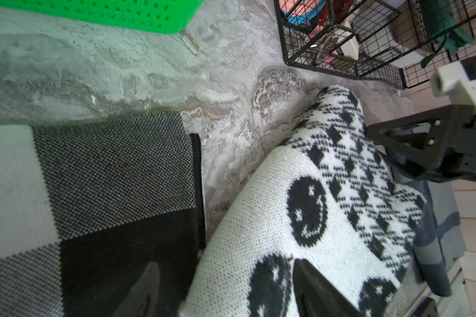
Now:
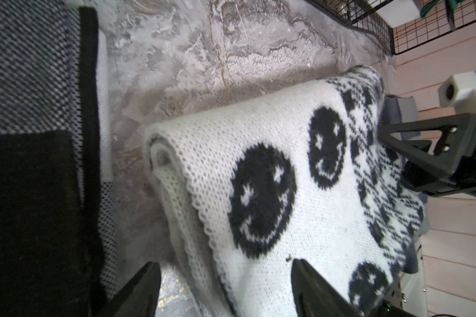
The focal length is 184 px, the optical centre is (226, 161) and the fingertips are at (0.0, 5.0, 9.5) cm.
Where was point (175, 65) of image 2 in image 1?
[233, 147]
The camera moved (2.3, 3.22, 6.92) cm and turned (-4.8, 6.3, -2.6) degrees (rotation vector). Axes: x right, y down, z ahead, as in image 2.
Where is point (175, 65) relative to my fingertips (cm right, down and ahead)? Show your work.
Match in image 1: (233, 147)
Lens distortion: small
With the camera's turn undone = (233, 147) rotated by (4.8, -6.3, 2.6) degrees = (214, 131)
Shift in y = 131 − 65 = 66 px
Pixels from centre = 131 − 161 = -30 px
Depth = (focal length × move down − pixels from centre × move ahead) / shift = (184 × 3.22 − (-30) × 6.92) / 66 = (592.48 − (-207.6)) / 66 = 800.08 / 66 = 12.1 cm
Right of the camera ≈ -3.4 cm
Down from the camera ≈ -6.0 cm
Offset = (right, down, depth) − fingertips = (-3.4, -6.0, 12.1) − (0.0, 5.0, 9.5) = (-3.4, -11.0, 2.6) cm
Would the fingertips close on that exact spot? no
